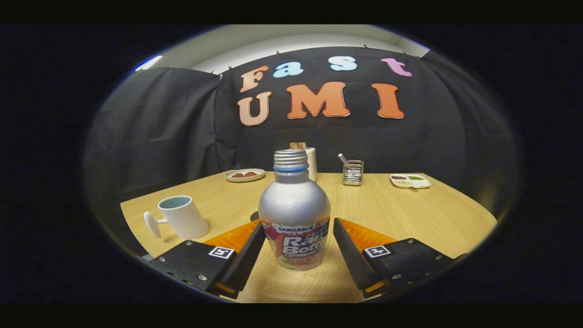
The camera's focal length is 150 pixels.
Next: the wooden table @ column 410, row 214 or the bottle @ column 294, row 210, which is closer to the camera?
The bottle.
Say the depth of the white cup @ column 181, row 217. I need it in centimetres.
21 centimetres.
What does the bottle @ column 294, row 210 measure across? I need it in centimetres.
7 centimetres.
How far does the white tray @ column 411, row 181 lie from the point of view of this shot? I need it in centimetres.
50 centimetres.
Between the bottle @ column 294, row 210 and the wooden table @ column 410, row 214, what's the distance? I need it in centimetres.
34 centimetres.
